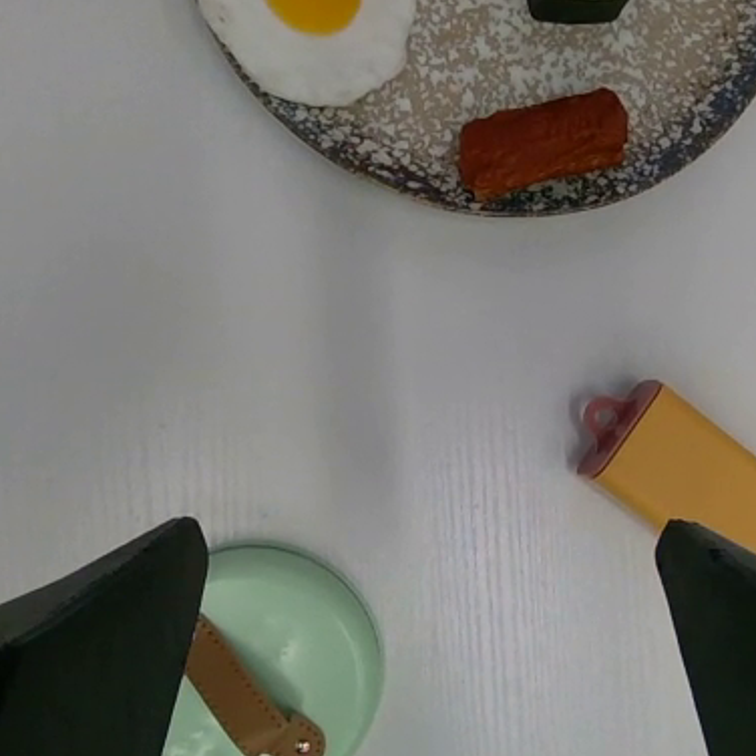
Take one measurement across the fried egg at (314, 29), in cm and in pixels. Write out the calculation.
Actual span: about 7.9 cm
Opposite edges: (212, 29), (409, 29)
Span in pixels = 409 - 212 = 197 px
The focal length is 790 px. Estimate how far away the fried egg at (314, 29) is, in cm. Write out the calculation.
Depth = focal length * actual span / span in pixels = 790 * 7.9 / 197 = 31.7 cm
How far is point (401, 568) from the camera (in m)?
0.338
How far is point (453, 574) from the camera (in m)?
0.341
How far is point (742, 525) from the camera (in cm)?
33.1
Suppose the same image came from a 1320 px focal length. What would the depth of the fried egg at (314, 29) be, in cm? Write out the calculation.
Depth = focal length * actual span / span in pixels = 1320 * 7.9 / 197 = 52.9 cm
